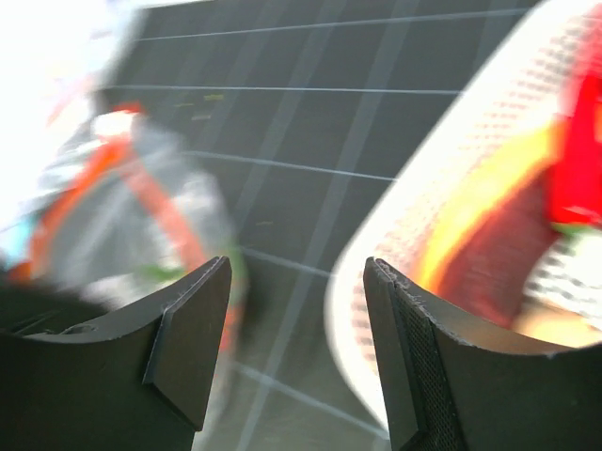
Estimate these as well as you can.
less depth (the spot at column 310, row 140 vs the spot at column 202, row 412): the spot at column 202, row 412
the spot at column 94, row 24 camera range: 66 cm
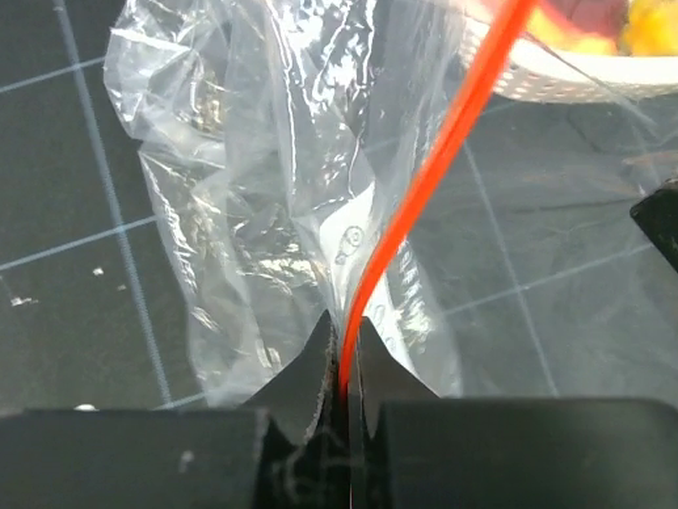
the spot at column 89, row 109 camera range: 32 cm
